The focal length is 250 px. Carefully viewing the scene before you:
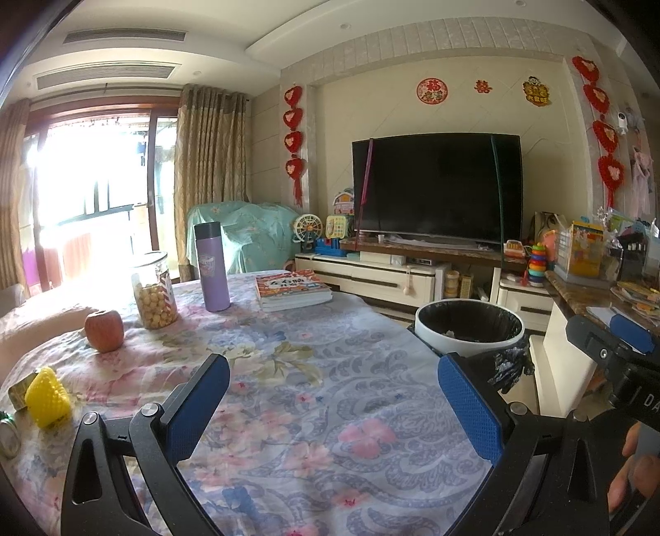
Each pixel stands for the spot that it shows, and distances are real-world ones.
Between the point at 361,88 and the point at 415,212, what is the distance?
1.146 meters

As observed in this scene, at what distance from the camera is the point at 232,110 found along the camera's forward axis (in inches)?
78.60

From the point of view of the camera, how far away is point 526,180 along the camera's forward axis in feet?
4.153

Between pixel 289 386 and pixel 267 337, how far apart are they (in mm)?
127

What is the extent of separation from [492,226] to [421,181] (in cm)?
52.6

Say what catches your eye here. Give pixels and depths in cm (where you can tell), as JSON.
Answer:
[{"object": "greenish packet", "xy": [19, 390]}, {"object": "books", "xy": [292, 289], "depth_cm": 53.8}, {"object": "can", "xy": [7, 433]}, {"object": "bench", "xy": [330, 396], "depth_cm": 26.4}]

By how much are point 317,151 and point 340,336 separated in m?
2.031

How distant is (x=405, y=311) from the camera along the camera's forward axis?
1.535 m

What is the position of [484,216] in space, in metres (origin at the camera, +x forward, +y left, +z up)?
(1.341, -0.904, 0.415)

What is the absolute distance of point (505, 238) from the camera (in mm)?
1306

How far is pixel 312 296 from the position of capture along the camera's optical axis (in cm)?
52.1

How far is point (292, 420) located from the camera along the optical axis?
227 mm

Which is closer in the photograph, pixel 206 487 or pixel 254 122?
pixel 206 487

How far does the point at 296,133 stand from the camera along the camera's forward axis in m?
1.907

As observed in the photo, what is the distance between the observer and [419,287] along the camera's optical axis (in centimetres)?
143.7

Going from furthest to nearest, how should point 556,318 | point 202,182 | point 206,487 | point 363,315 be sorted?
point 202,182
point 556,318
point 363,315
point 206,487

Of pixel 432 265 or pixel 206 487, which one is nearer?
pixel 206 487

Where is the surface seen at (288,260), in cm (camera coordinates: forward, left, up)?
(192.9, 34.8, 18.5)
